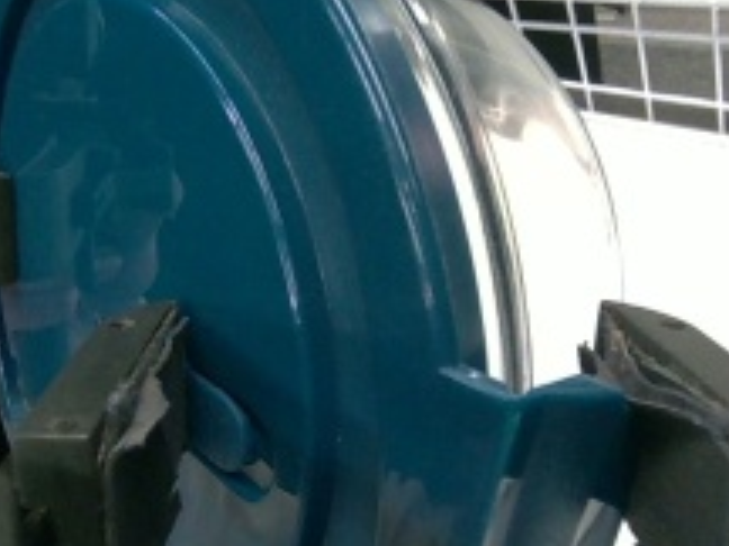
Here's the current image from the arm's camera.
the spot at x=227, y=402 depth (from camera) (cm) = 9
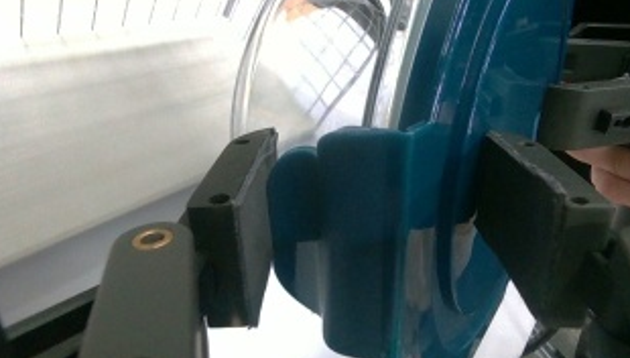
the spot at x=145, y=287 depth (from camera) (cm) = 7
